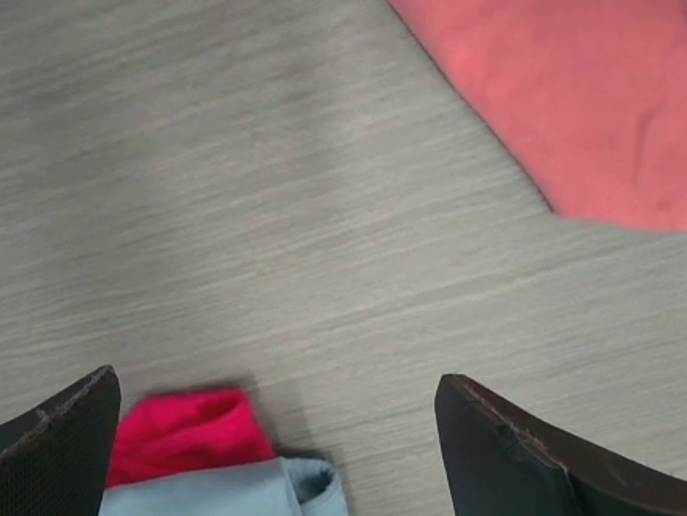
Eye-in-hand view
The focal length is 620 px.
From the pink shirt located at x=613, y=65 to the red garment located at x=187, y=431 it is 28.2 centimeters.
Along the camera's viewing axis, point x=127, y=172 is 30.7 centimeters out.
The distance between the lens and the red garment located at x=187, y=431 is 33.4 centimeters.
